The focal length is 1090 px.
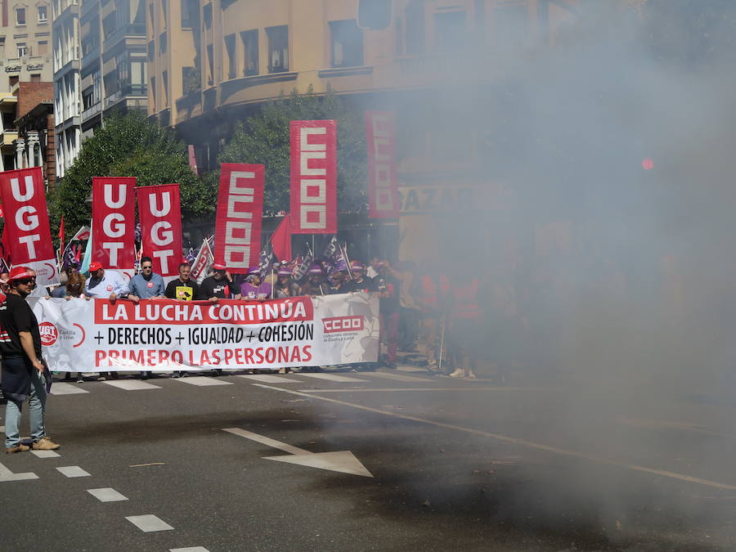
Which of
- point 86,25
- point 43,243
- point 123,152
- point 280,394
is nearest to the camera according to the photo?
point 86,25

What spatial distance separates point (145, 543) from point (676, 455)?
165 inches

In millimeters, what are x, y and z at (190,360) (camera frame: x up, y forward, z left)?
(-1241, 16016, 2608)

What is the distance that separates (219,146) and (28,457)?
10210 millimetres

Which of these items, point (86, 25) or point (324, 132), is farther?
point (324, 132)

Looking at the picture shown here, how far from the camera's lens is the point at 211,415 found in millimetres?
11500

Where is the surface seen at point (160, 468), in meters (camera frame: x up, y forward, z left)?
(-1.51, 8.55, 1.63)

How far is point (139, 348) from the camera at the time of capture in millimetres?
15859

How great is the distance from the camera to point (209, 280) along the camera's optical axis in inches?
648

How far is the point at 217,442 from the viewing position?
969 centimetres

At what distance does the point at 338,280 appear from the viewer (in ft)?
57.1

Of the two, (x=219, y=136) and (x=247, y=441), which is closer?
(x=247, y=441)

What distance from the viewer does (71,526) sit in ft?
22.0

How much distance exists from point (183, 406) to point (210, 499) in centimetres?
501

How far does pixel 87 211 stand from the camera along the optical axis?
149ft

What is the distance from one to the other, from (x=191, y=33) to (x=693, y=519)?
5.58 metres

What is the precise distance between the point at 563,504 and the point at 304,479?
81.2 inches

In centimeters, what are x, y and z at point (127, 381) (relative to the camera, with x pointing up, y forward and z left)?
(-150, 1541, 341)

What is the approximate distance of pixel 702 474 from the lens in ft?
24.8

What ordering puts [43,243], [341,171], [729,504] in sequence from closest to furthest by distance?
[729,504] → [341,171] → [43,243]

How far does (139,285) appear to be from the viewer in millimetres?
16297

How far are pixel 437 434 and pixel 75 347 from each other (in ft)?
25.1

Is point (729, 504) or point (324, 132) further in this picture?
point (324, 132)
